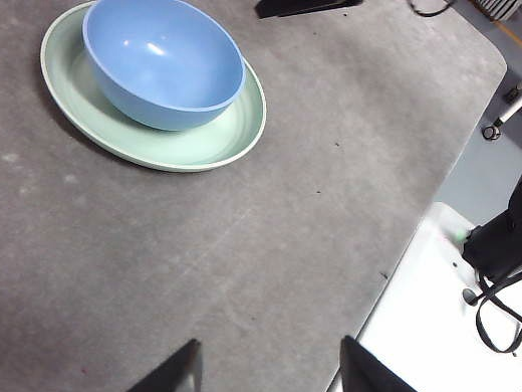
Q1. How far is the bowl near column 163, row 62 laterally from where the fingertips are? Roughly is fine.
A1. Left by 11 cm

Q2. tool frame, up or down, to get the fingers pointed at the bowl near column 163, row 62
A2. Up

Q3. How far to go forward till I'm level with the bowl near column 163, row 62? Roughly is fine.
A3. 37 cm

